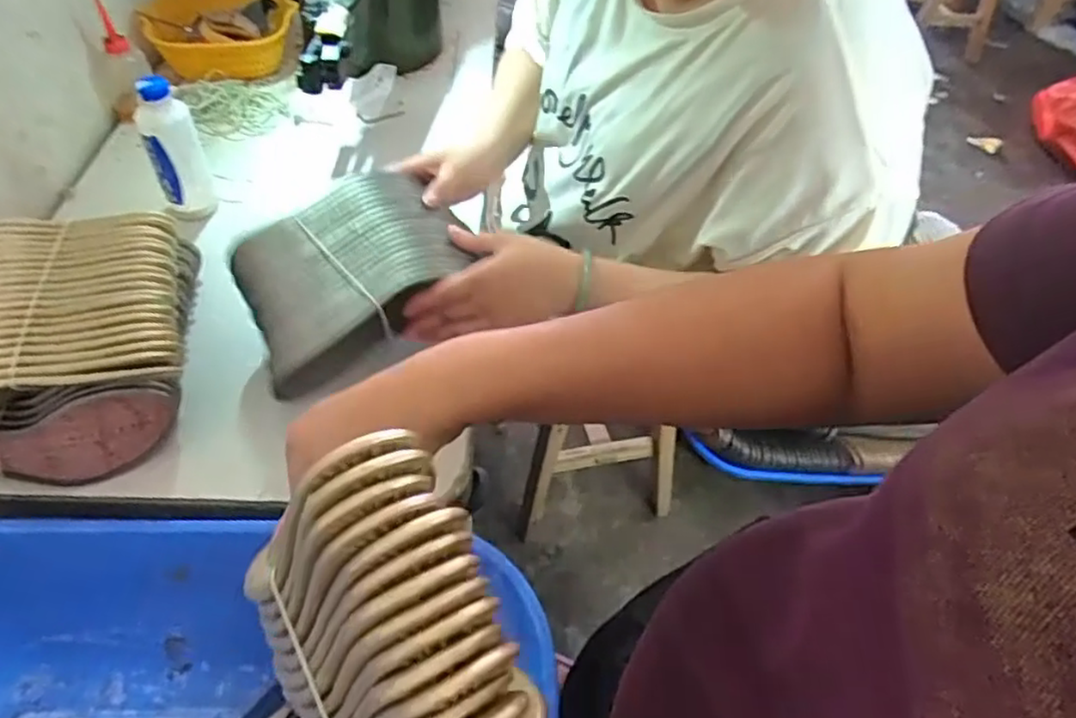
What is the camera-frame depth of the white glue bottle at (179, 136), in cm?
77.9
